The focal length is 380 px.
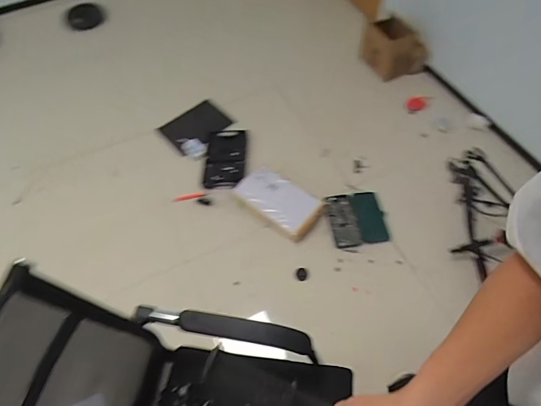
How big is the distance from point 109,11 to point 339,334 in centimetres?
195.5

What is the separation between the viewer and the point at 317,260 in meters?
1.535

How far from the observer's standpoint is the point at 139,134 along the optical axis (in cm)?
188.6

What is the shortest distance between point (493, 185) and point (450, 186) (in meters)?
0.170

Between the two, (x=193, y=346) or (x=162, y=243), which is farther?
(x=162, y=243)

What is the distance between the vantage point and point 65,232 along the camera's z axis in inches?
62.87

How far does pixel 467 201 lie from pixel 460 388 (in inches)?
55.51

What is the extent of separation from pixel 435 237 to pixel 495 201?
33.6 cm

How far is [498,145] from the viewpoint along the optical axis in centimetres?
175.3

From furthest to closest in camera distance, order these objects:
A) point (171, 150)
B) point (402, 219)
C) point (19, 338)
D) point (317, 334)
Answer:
point (171, 150)
point (402, 219)
point (317, 334)
point (19, 338)

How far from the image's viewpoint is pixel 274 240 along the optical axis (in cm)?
156.2

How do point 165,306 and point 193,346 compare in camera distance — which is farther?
point 165,306

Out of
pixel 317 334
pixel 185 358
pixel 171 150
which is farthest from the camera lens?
pixel 171 150

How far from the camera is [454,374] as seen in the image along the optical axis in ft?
1.215

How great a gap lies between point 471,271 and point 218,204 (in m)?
1.070

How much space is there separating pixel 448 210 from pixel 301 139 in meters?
0.742

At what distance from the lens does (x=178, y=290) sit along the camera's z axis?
1492 millimetres

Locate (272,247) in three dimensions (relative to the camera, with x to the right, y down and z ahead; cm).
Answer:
(0.8, 18.2, 155.4)

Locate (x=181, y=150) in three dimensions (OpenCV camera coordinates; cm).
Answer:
(-42.0, -25.0, 181.8)

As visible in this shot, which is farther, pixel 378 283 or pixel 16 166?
pixel 16 166

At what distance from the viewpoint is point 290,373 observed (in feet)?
2.995

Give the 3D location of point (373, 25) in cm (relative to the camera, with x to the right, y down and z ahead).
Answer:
(47.8, -81.6, 174.1)

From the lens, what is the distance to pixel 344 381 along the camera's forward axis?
0.904 meters
